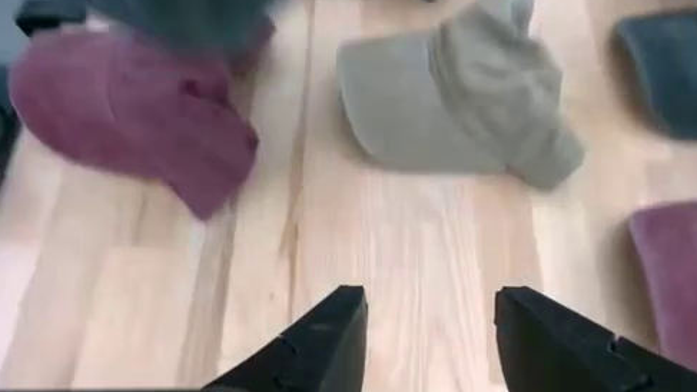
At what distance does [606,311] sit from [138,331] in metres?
0.337

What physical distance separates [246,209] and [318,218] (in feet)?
0.184

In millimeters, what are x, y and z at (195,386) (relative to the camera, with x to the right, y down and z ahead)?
(-101, 127, 309)

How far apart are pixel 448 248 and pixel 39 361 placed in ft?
0.962

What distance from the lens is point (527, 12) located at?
15.98 inches

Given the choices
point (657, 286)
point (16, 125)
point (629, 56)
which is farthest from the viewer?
point (629, 56)

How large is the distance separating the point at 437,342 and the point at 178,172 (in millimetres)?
225

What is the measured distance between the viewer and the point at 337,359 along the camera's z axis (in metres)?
0.070

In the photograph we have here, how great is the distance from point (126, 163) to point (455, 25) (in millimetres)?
280

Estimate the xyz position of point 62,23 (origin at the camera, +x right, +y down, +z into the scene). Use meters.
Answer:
(-0.263, -0.159, 0.456)

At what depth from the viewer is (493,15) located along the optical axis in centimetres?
37.8

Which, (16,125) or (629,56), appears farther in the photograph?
(629,56)

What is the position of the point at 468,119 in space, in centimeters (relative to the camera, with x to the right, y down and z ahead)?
(9.5, -6.0, 36.2)

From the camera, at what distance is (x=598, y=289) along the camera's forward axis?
0.336m

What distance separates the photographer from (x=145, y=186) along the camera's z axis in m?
0.378

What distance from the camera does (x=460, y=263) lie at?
34.6cm

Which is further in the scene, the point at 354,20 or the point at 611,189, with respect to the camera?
the point at 354,20

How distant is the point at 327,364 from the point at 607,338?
0.045 metres

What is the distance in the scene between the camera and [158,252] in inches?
13.89

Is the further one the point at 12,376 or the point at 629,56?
the point at 629,56

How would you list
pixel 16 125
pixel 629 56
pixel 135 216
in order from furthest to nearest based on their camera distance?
pixel 629 56 → pixel 16 125 → pixel 135 216

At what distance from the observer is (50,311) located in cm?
33.4

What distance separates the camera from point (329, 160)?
0.388 metres
